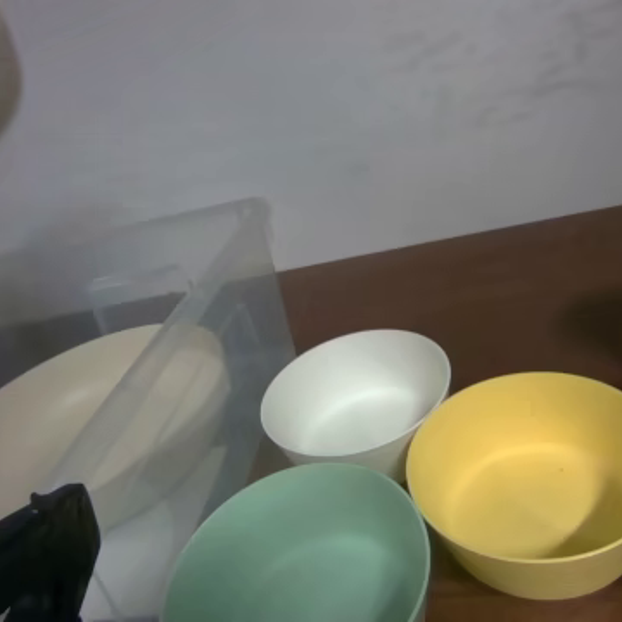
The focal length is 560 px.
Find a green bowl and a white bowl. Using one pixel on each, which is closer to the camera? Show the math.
Green bowl: at (306, 553), depth ≈ 29.6 cm
White bowl: at (348, 403), depth ≈ 40.0 cm
Compare the depths: 29.6 < 40.0
Closer: green bowl
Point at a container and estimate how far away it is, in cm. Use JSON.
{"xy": [171, 273], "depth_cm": 44.5}
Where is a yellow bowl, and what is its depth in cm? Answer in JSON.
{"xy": [539, 456], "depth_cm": 31.6}
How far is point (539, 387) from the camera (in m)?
0.311
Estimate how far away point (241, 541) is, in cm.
28.3
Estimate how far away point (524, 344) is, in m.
0.422
